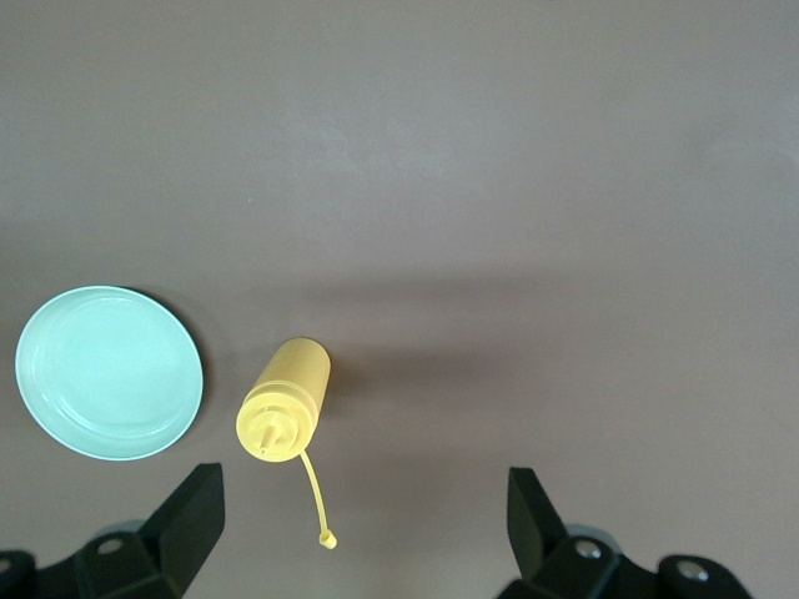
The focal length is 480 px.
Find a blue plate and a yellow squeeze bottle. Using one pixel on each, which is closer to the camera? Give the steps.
Blue plate: at (109, 368), depth ≈ 53.7 cm
Yellow squeeze bottle: at (279, 414), depth ≈ 38.1 cm
Depths: 38.1 < 53.7
Closer: yellow squeeze bottle
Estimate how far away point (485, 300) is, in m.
0.538
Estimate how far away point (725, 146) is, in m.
0.513
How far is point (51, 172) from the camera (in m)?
0.500
